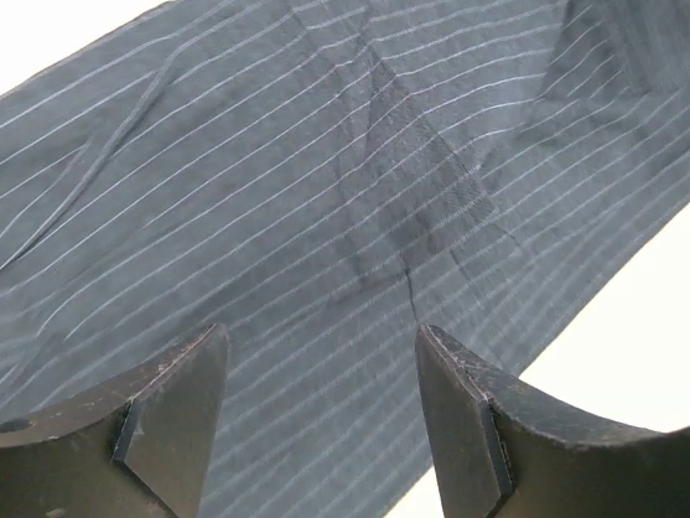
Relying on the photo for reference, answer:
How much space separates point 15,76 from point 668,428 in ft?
1.350

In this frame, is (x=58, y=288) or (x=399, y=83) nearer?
(x=58, y=288)

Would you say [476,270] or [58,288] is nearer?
[58,288]

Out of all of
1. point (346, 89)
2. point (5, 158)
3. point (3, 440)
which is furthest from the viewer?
point (346, 89)

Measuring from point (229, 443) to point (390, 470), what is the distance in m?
0.086

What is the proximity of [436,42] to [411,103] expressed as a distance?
3.9 centimetres

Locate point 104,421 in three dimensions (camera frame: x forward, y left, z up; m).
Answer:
(0.075, 0.038, -0.026)

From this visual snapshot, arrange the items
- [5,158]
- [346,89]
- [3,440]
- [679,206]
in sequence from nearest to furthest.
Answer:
[3,440]
[5,158]
[346,89]
[679,206]

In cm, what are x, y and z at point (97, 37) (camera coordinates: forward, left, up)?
(23.3, 11.8, 10.5)

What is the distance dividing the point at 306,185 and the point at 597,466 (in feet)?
0.683

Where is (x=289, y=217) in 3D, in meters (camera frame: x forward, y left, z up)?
(0.239, 0.027, 0.020)

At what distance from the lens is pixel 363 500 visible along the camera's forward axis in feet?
0.808

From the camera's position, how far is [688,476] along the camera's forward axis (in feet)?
0.124

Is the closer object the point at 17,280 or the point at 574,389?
the point at 17,280

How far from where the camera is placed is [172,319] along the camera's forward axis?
0.736 ft

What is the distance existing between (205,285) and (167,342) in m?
0.032

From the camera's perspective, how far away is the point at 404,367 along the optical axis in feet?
0.840

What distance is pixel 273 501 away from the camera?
234 millimetres

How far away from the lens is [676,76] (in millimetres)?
312

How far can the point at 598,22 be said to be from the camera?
0.300 meters

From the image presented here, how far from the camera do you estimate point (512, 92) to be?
277 mm

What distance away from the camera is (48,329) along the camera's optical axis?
21.1cm
